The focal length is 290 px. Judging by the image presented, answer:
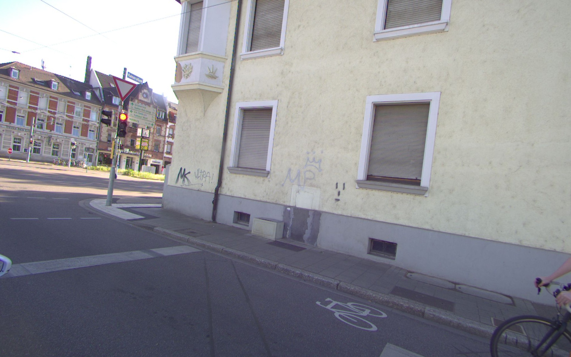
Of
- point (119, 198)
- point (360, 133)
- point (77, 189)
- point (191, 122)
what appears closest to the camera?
point (360, 133)

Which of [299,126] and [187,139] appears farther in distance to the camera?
[187,139]

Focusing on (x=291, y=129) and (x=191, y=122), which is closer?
(x=291, y=129)

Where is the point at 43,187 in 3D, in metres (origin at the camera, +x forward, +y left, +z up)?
(13.12, 10.87, -0.03)

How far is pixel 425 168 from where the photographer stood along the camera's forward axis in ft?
20.0

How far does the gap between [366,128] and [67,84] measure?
63.4 metres

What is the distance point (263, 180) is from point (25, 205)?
6.86 metres

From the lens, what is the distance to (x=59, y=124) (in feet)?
162

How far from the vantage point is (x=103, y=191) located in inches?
591

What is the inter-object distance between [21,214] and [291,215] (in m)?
6.63

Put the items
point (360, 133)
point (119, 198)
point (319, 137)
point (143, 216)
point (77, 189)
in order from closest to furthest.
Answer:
point (360, 133)
point (319, 137)
point (143, 216)
point (119, 198)
point (77, 189)

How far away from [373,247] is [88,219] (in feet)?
23.9

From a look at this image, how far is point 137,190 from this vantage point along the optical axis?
18.5 m

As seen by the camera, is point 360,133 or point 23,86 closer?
point 360,133

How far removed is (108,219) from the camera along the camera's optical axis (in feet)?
26.5

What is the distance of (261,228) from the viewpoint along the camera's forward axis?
760 centimetres

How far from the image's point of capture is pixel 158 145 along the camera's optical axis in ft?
214

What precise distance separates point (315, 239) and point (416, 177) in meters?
2.69

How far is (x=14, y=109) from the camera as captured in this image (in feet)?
145

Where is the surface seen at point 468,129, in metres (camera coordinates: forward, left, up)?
(5.75, -3.57, 1.07)

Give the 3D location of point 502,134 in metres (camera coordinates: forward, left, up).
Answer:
(5.49, -4.04, 0.94)

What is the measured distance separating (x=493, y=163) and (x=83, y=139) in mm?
62125

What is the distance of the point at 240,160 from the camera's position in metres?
8.93
